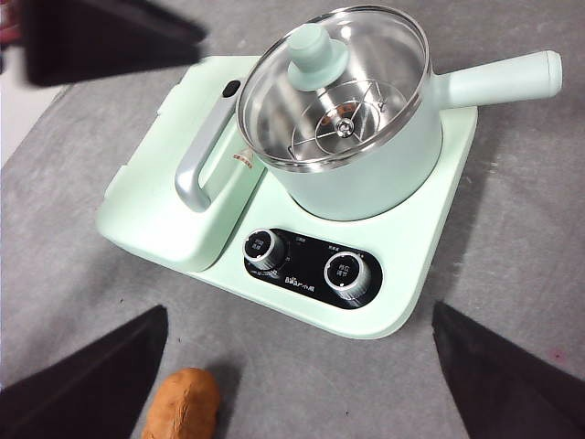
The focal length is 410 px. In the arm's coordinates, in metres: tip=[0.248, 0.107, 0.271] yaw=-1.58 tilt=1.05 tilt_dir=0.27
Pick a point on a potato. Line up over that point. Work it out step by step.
Potato: at (186, 404)
Spot straight below the gripper: (444, 434)
Offset right in the picture ≈ -0.199 m
Offset up in the picture ≈ 0.026 m
Picture right, in the arm's axes = (cos(yaw), sin(yaw)) = (cos(-1.58), sin(-1.58)) = (-0.009, -1.000)
Picture up, in the arm's axes = (-sin(yaw), cos(yaw)) = (1.000, -0.009)
Move = offset right × picture right + offset up × picture up = -0.199 × (-0.009, -1.000) + 0.026 × (1.000, -0.009) = (0.028, 0.199) m
Target = tip + move = (0.248, 0.107) + (0.028, 0.199) = (0.276, 0.306) m
Distance to move = √(0.028² + 0.199²) = 0.201 m
Lined up before moving (within 0.02 m)? 0.201 ≥ 0.02, so no
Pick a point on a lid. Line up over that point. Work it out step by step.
Lid: at (334, 89)
Spot straight below the gripper: (444, 434)
Offset right in the picture ≈ -0.011 m
Offset up in the picture ≈ 0.205 m
Picture right, in the arm's axes = (cos(yaw), sin(yaw)) = (cos(-1.58), sin(-1.58)) = (-0.009, -1.000)
Picture up, in the arm's axes = (-sin(yaw), cos(yaw)) = (1.000, -0.009)
Move = offset right × picture right + offset up × picture up = -0.011 × (-0.009, -1.000) + 0.205 × (1.000, -0.009) = (0.205, 0.009) m
Target = tip + move = (0.248, 0.107) + (0.205, 0.009) = (0.453, 0.116) m
Distance to move = √(0.205² + 0.009²) = 0.205 m
Lined up before moving (within 0.02 m)? 0.205 ≥ 0.02, so no
